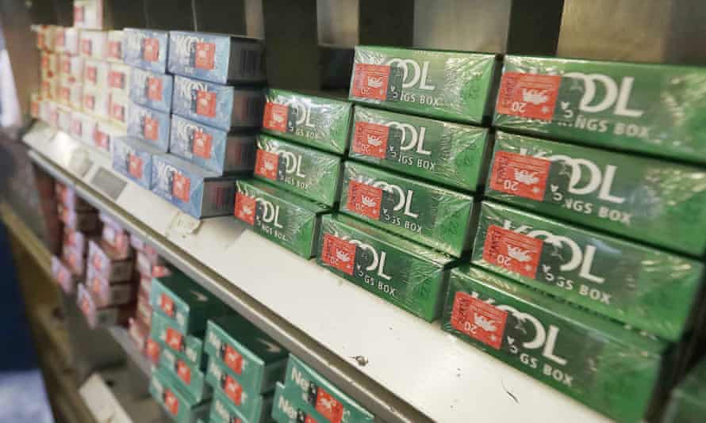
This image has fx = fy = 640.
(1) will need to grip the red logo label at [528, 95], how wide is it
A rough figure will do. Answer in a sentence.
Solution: The width across the red logo label at [528, 95] works out to 0.02 m.
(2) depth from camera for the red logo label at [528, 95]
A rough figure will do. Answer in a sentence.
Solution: The red logo label at [528, 95] is at a depth of 0.20 m.
